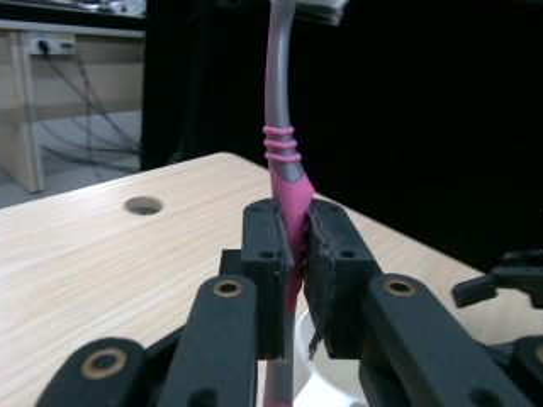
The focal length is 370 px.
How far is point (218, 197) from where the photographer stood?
54.6 centimetres

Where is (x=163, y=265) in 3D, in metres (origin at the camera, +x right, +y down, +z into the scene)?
(-0.116, 0.066, 0.392)

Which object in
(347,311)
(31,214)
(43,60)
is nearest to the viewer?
(347,311)

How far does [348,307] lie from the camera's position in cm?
8.0

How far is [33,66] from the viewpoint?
1414 mm

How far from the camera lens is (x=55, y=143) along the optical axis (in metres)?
2.060

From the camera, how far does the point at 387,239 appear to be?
528 millimetres

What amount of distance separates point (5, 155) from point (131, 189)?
1617mm

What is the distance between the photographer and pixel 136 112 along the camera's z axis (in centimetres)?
209.9

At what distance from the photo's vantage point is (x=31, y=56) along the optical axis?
1.391 metres

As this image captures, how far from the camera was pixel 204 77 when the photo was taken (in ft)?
4.240

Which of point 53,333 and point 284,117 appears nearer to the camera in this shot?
point 284,117

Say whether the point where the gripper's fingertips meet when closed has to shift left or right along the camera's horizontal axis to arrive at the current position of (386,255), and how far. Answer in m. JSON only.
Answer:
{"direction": "right", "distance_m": 0.145}

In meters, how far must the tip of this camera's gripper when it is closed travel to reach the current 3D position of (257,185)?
0.499

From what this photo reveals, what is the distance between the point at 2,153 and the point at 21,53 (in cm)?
63.2

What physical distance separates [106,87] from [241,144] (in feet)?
2.807

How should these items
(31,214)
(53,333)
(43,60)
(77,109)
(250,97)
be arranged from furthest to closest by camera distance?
(77,109), (43,60), (250,97), (31,214), (53,333)

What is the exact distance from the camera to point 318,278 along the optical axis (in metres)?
0.089

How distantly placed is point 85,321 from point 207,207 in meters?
0.238

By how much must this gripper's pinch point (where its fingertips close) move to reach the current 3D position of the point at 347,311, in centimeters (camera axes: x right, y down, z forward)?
(1.0, 1.6, -3.4)

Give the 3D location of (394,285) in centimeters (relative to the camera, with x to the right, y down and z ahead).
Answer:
(2.4, 1.6, 7.4)

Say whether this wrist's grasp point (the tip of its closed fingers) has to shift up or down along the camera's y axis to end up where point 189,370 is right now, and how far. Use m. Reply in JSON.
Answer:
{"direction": "down", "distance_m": 0.016}

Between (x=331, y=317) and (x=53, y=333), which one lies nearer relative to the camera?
(x=331, y=317)

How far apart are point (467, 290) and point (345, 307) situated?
0.326 metres

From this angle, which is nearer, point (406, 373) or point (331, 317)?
point (406, 373)

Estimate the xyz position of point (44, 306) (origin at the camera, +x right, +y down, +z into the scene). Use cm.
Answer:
(-19.8, 9.0, 31.5)

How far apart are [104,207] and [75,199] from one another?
4.1cm
